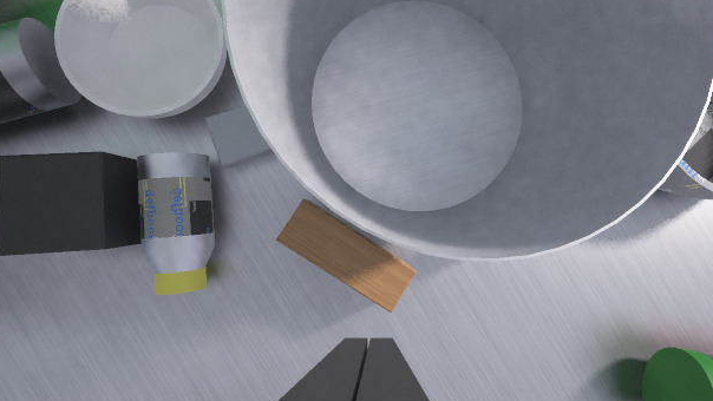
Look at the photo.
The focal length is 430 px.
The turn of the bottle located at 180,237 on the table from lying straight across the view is 86°.
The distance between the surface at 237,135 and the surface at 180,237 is 76mm.
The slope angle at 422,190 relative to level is 0°.
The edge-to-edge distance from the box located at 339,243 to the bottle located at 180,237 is 44mm.
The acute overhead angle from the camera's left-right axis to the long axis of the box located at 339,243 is 33°.
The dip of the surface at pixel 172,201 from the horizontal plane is 15°.
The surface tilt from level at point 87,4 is 77°.
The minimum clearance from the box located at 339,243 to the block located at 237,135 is 40mm.
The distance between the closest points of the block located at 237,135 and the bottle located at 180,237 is 5mm.
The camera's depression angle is 88°.
